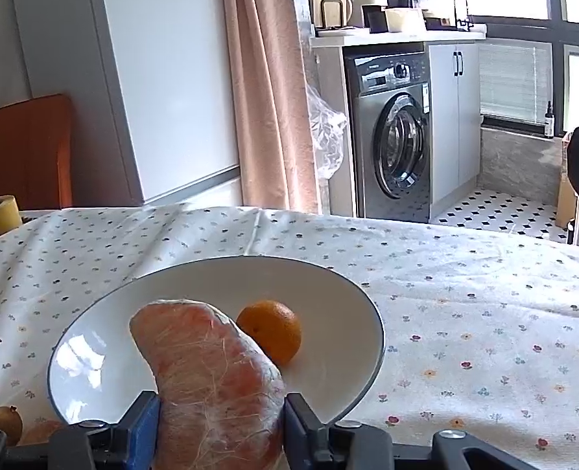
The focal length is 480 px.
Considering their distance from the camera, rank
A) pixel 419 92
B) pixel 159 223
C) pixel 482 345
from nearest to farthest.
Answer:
pixel 482 345
pixel 159 223
pixel 419 92

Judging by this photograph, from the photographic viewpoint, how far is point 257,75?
127.4cm

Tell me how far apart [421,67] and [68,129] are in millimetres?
1511

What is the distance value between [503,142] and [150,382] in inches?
107.99

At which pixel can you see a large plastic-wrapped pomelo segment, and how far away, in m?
[212, 410], 0.125 m

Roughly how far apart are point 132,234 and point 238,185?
32.56 inches

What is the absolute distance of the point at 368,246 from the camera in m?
0.471

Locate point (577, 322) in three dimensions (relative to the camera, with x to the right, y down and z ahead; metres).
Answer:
(0.226, 0.060, 0.322)

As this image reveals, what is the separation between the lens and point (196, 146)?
48.58 inches

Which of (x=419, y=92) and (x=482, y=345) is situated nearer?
(x=482, y=345)

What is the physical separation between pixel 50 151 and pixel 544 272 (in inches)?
44.30

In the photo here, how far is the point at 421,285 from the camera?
394 mm

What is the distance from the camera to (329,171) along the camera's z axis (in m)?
1.638

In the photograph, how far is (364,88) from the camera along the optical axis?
1712 mm

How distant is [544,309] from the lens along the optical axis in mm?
340

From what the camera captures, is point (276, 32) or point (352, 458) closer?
point (352, 458)

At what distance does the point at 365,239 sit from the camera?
19.20 inches

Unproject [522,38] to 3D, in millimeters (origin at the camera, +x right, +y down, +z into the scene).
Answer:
(1333, -1123, 2342)
